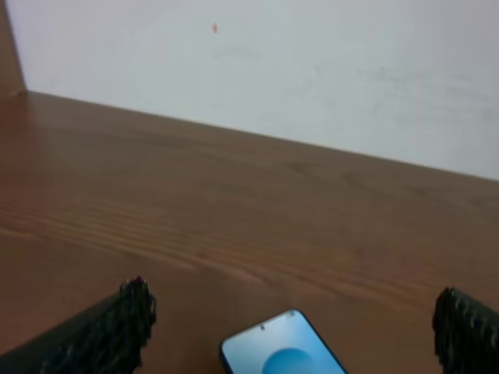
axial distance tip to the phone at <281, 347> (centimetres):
11
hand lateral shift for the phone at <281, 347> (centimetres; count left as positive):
+1
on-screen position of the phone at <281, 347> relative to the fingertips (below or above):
below
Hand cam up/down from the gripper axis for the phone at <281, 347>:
down
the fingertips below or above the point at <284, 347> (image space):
above
